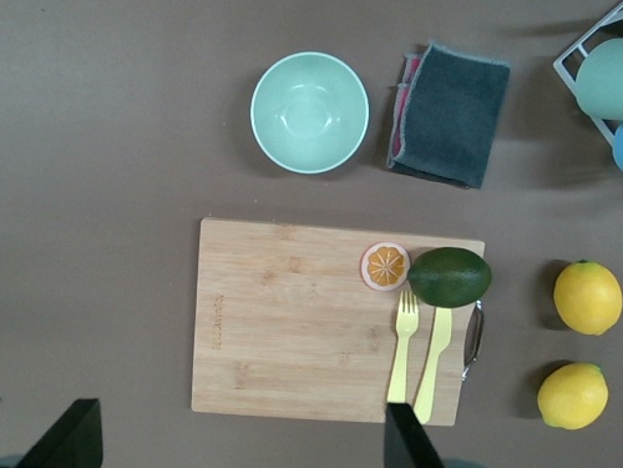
Input: how far from the cutting board at (302, 325) are the gripper tips right now
Output: 41.3 cm from the fingertips.
